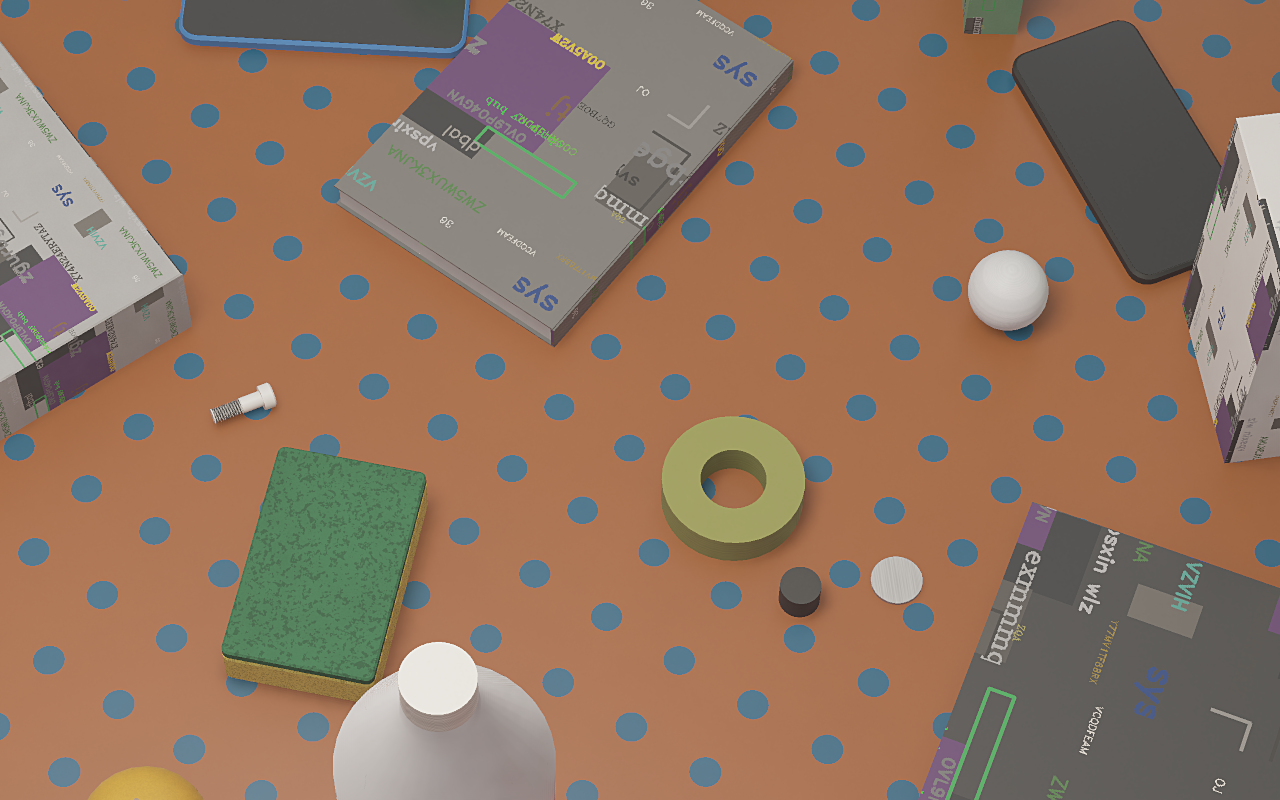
> How much distance separates the camera from the cap at <799, 592>, in feet? Use a full sentence.
From the viewpoint of this photo, the cap at <799, 592> is 5.5 ft away.
> Check whether the distance from the camera to the book at <562, 147> exceeds 9 ft. (yes/no)
No
> At what distance from the camera does the ball at <1008, 290> appear, in feet? Use a full sentence.
The distance between the lens and the ball at <1008, 290> is 5.7 ft.
> what is distance of the spot at <887, 10> to the camera
I need it in feet. Use a full sentence.
The spot at <887, 10> is at a depth of 6.1 ft.
> Distance, the ball at <1008, 290> to the cap at <799, 592>, in feet? Use a full sentence.
The Euclidean distance from the ball at <1008, 290> to the cap at <799, 592> measures 0.6 ft.
> What distance is the spot at <331, 484> from the camera at, in feet? Use a full sentence.
The depth of the spot at <331, 484> is 5.5 ft.
> How far apart, point to point, are the spot at <331, 484> and the spot at <646, 175>, in feet? Use a full sentence.
The Euclidean distance from the spot at <331, 484> to the spot at <646, 175> measures 0.8 ft.
> How far from the spot at <672, 487> is the spot at <1259, 218>, in feet? Use a full sentence.
The vector from the spot at <1259, 218> to the spot at <672, 487> has a length of 1.0 ft.
